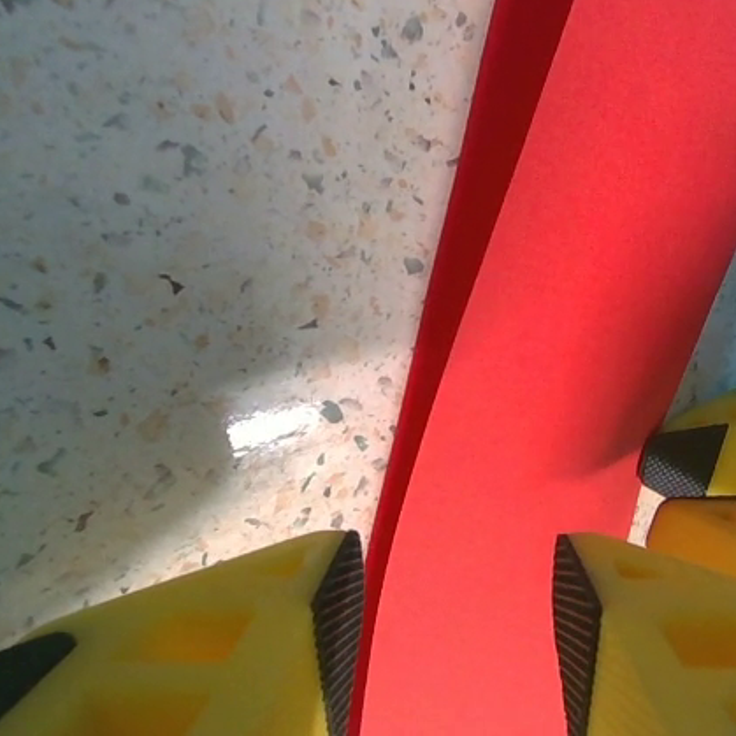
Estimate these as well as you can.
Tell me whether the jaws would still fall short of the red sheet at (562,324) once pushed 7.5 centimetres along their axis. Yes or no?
no
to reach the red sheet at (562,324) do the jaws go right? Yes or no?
yes
